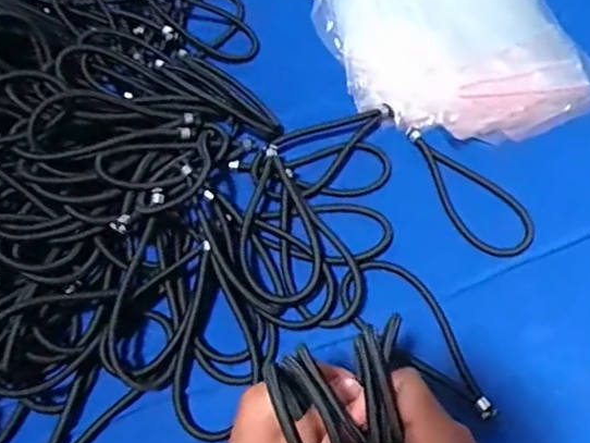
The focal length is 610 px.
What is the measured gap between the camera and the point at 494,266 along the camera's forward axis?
1.870ft

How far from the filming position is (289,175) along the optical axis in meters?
0.605

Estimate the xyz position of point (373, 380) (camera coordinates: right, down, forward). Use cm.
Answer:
(4.6, 9.2, 35.7)

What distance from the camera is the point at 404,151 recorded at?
2.115ft

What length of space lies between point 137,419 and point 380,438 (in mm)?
230

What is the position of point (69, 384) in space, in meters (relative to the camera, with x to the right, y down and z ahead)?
(-0.185, 0.134, 0.504)

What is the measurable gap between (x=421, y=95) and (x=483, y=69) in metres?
0.069

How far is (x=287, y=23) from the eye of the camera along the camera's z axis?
0.756 m

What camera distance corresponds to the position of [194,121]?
2.075ft

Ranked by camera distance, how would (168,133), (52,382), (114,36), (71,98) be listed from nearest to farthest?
(52,382)
(71,98)
(168,133)
(114,36)

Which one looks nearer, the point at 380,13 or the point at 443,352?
the point at 443,352

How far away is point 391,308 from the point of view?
1.792 feet

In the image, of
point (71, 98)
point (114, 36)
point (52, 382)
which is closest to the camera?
point (52, 382)

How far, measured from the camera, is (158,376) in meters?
0.507

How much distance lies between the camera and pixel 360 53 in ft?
2.302

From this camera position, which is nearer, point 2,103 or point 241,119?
point 2,103

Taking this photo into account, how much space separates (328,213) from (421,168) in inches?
4.53

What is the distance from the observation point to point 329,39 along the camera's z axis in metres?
0.755

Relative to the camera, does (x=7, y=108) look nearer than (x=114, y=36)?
Yes

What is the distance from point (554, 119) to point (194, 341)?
45.2 cm

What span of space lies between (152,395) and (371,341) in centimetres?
22.8

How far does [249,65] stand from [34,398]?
432mm

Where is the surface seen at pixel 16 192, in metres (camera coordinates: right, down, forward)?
(-0.244, -0.026, 0.537)
